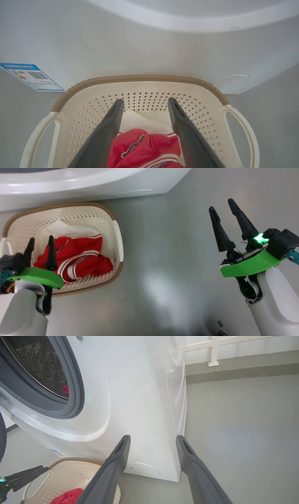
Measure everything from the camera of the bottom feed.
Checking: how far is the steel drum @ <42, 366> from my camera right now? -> 16.5 inches.
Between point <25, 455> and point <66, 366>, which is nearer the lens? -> Point <66, 366>.
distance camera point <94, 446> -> 12.4 inches.
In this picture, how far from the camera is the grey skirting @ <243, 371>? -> 26.4 inches.
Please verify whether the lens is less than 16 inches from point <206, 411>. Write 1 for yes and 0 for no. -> 0
